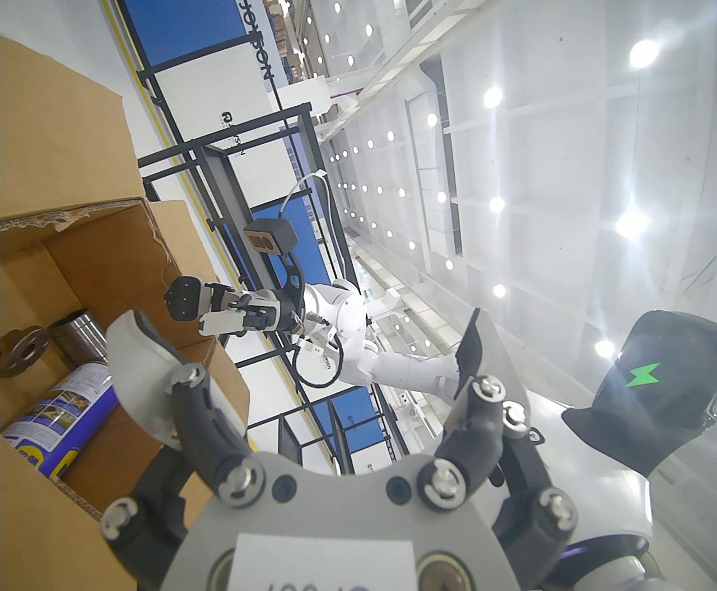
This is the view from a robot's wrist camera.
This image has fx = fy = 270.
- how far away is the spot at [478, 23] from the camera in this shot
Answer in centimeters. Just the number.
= 355.7
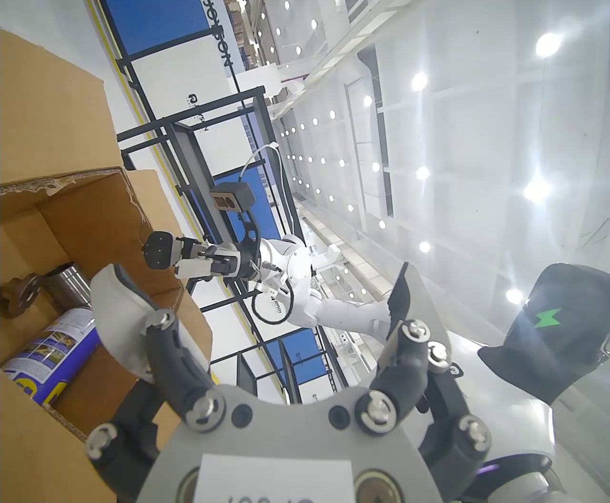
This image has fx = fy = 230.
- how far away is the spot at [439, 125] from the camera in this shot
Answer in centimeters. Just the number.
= 394.8
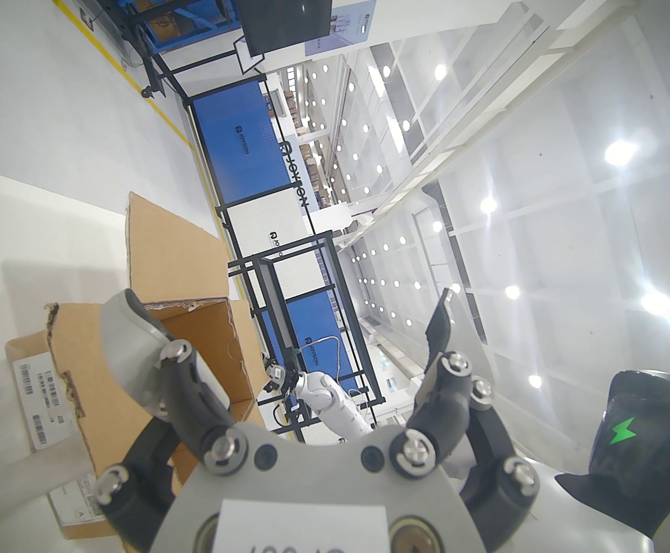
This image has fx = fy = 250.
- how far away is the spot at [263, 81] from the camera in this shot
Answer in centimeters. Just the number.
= 315.6
